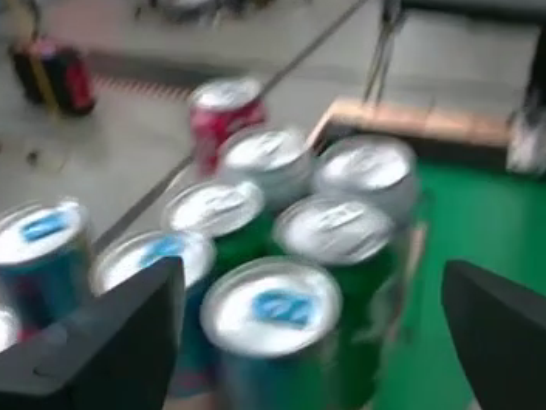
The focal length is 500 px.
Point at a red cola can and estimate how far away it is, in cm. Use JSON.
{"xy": [225, 102], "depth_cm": 37.5}
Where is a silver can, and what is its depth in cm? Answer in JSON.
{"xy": [273, 302], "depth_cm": 19.9}
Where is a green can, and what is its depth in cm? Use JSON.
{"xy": [334, 231], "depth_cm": 24.3}
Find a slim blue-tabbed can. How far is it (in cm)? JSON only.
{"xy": [33, 242], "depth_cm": 24.0}
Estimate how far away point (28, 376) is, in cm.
5.8
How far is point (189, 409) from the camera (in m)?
0.250
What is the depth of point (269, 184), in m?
0.302
